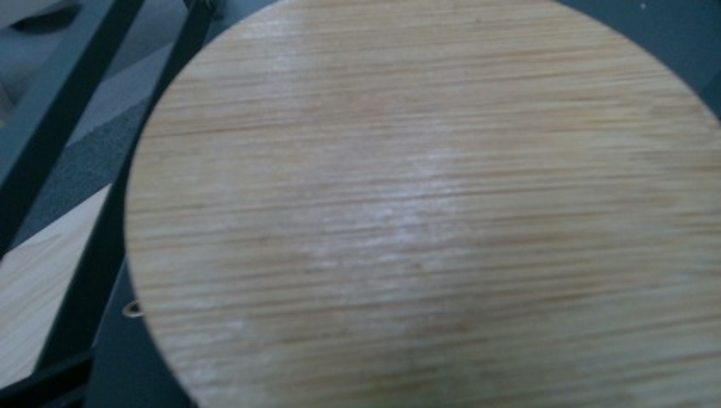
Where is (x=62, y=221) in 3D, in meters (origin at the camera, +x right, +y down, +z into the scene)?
(-0.242, 0.014, 0.297)

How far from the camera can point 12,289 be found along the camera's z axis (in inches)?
10.42

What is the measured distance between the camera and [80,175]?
1.14m

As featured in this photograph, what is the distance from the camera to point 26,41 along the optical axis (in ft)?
3.98

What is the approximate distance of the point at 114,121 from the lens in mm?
1267

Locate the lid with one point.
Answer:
(424, 204)

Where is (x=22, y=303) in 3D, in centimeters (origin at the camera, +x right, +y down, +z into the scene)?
(-23.9, 7.0, 25.9)

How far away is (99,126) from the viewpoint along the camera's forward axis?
1.26 meters

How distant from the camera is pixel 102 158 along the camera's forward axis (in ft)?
3.85

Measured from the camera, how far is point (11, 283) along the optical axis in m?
0.27

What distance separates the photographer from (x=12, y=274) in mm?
271
